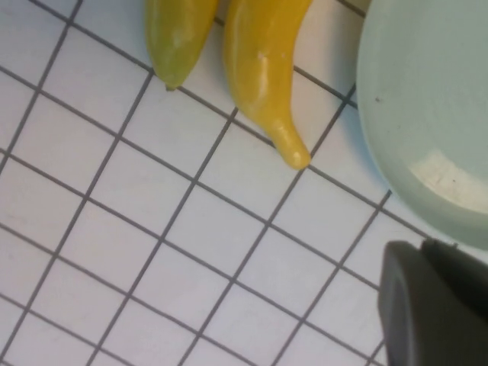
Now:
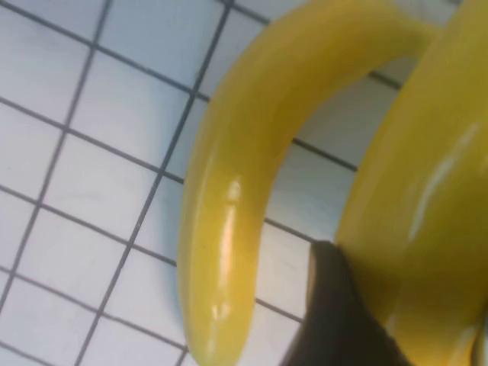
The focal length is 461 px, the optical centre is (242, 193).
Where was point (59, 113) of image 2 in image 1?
out of view
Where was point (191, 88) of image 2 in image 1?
out of view
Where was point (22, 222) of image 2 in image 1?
out of view
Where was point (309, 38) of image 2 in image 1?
out of view
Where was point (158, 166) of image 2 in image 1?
out of view
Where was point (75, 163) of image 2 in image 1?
out of view
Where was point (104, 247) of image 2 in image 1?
out of view
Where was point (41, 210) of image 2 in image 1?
out of view
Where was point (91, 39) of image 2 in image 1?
out of view
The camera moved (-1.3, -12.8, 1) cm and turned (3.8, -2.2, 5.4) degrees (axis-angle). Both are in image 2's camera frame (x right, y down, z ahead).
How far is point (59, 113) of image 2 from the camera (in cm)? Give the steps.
In image 1: out of view, so can't triangulate
Depth by eye ≈ 22.3 cm
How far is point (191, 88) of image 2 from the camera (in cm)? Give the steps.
In image 1: out of view, so can't triangulate
Depth by eye ≈ 21.7 cm
